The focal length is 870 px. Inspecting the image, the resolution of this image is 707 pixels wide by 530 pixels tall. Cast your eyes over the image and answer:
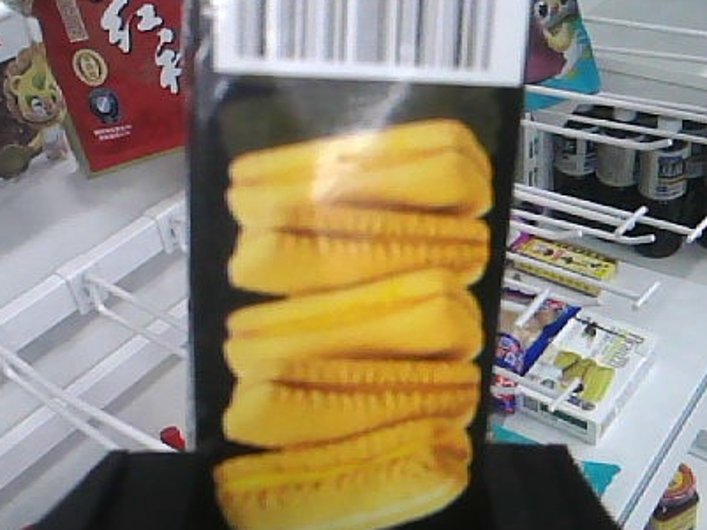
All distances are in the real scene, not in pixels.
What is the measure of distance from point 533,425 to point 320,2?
88.1cm

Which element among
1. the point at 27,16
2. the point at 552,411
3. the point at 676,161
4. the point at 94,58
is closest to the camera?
the point at 27,16

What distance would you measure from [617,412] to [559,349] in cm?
9.1

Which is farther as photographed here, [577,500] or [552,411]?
[552,411]

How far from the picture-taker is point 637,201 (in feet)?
3.910

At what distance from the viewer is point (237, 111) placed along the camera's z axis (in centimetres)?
8.4

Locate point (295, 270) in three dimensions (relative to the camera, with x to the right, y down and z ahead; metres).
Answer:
(-0.006, 0.001, 0.087)

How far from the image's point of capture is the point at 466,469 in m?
0.096

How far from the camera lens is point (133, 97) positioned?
59.8 centimetres

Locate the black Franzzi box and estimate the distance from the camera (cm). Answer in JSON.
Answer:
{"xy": [349, 333], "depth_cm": 8.9}

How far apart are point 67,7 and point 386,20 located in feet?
1.715

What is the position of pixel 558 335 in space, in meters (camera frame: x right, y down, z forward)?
(0.230, 0.080, 0.983)

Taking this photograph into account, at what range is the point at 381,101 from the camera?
0.086 m

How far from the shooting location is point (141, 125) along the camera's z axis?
2.011ft

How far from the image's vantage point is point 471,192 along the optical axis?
3.53 inches

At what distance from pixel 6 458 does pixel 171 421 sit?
17.6 cm

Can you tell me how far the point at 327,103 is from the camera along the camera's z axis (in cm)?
8.5

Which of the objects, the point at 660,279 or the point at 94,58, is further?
the point at 660,279
